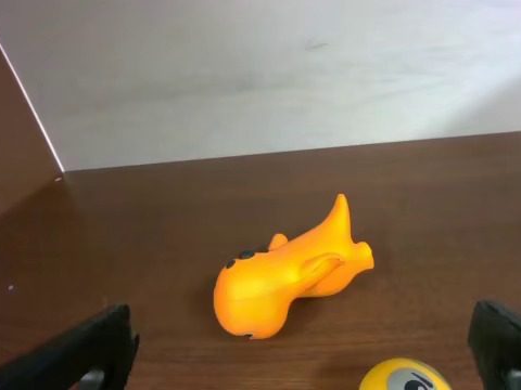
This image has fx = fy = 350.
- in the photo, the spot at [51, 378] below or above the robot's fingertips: below
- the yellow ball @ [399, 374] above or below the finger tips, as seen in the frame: below
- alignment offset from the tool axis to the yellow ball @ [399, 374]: right 2.1 inches, down 4.0 inches
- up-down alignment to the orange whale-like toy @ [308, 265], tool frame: down 4.0 inches
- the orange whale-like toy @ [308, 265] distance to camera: 11.1 inches
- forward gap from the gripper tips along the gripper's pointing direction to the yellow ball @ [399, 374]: 2.4 inches
